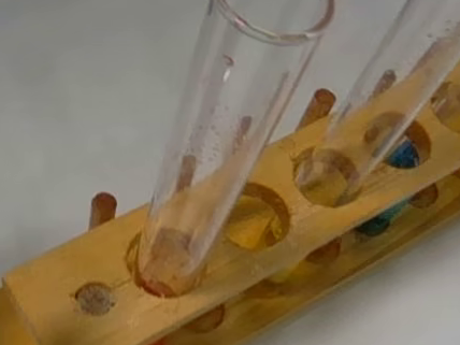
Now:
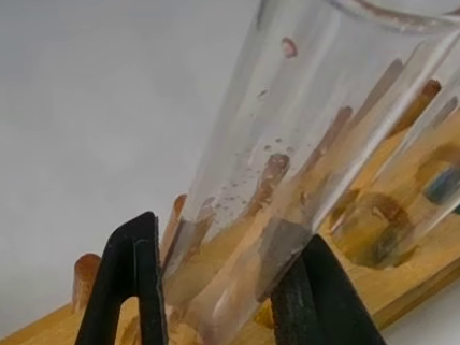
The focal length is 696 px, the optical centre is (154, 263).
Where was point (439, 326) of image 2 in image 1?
[400, 279]
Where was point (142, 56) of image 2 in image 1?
[150, 48]
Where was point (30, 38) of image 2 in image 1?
[54, 31]
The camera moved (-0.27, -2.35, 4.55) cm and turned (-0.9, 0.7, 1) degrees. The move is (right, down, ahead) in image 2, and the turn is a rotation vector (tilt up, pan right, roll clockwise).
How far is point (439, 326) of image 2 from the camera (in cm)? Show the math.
Same point in image 1: (400, 279)
Lens distortion: small
With the camera's turn undone = (400, 279) rotated by (0.9, -0.7, -1) degrees = (391, 264)
Shift in y = 264 − 326 = -62 px
Pixels from centre = 264 − 263 = 1 px
Depth = (focal length × move down − pixels from centre × move ahead) / shift = (696 × (-2.35) − 1 × 4.55) / (-62) = (-1635.6 − 4.55) / (-62) = -1640.15 / (-62) = 26.5 cm
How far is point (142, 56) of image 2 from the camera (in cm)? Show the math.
Same point in image 1: (150, 48)
Lens distortion: small
With the camera's turn undone = (150, 48) rotated by (0.9, -0.7, -1) degrees = (138, 36)
Shift in y = 36 − 56 = -20 px
Pixels from centre = 36 − 263 = -227 px
Depth = (focal length × move down − pixels from centre × move ahead) / shift = (696 × (-2.35) − (-227) × 4.55) / (-20) = (-1635.6 − (-1032.85)) / (-20) = -602.75 / (-20) = 30.1 cm
